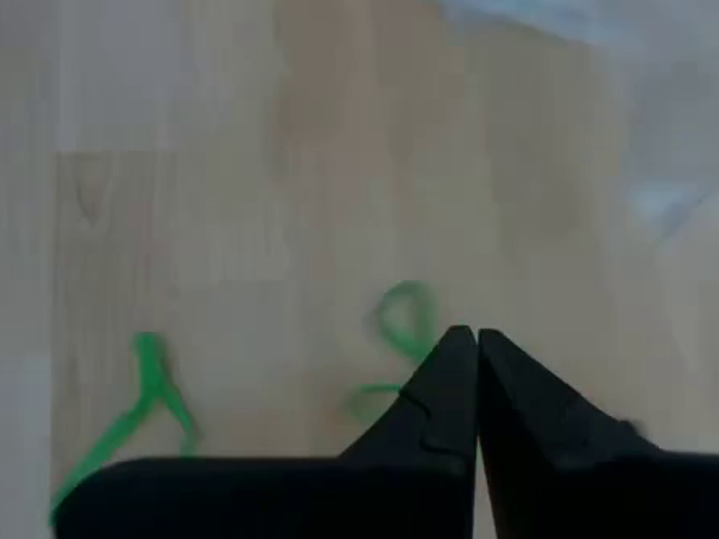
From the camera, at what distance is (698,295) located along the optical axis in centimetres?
21.9

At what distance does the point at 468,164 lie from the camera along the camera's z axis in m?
0.224

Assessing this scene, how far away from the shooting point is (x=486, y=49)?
236 mm

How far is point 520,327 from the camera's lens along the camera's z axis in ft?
0.690

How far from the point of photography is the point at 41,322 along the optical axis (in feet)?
0.655

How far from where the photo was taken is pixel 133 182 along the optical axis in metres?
0.212

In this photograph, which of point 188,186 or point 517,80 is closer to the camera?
point 188,186

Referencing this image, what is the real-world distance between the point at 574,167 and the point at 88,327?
20.6 centimetres

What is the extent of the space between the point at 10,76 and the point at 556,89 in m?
0.227

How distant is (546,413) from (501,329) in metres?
0.147

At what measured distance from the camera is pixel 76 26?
0.224 meters

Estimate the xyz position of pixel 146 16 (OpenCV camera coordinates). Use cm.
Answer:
(-8.8, -10.5, 22.7)

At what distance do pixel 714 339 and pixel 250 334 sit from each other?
197mm

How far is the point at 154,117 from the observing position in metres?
0.218

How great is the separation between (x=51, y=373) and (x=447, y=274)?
0.148m

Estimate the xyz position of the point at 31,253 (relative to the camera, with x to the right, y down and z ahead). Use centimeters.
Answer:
(-11.8, -0.6, 20.4)

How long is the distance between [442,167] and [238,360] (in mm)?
113

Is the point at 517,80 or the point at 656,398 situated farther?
the point at 517,80

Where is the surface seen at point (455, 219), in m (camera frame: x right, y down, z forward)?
(0.041, -0.021, 0.218)

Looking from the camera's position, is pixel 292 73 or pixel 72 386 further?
pixel 292 73

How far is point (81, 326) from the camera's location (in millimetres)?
200
